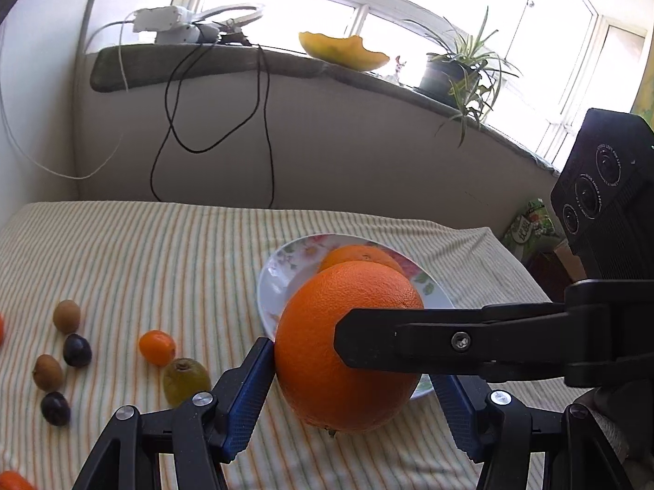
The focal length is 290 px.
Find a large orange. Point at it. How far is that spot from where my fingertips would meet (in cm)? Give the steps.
Where the fingertips would meet: pixel (351, 342), depth: about 13.1 cm
Large orange: pixel (356, 251), depth: about 22.5 cm
Forward = object depth - fingertip depth = 22.5 - 13.1 = 9.4 cm
Right of the fingertips: about 0.4 cm
Down from the fingertips: about -4.8 cm
Straight-line distance = sqrt(forward^2 + right^2 + down^2) = sqrt(9.4^2 + 0.4^2 + (-4.8)^2) = 10.6 cm
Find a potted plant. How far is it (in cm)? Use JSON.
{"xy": [462, 77], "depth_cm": 42.8}
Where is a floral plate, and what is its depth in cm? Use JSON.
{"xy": [296, 261], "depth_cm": 25.1}
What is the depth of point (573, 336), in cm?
3.3
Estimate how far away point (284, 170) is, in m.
0.51
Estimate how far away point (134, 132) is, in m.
0.34
